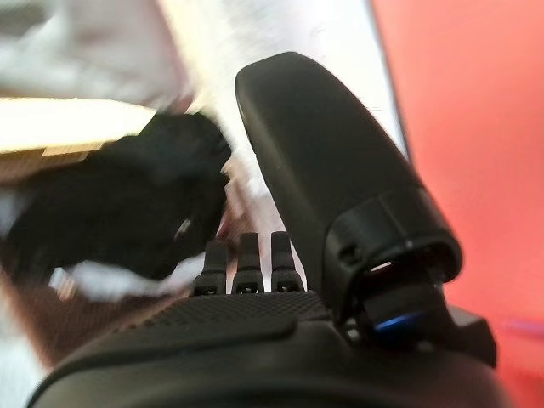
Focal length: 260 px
Operator: How far are the spot at (436, 317) and the spot at (342, 252) from each other in centimetres? Round it.
Robot: 2 centimetres
Operator: Please report the distance between the lens and the spot at (436, 317). (Unit: centimetres) Round it.
Robot: 5 centimetres
Operator: Give the depth of the spot at (342, 252) relative to the camera. (Unit: centimetres) Round it.
Robot: 5 centimetres
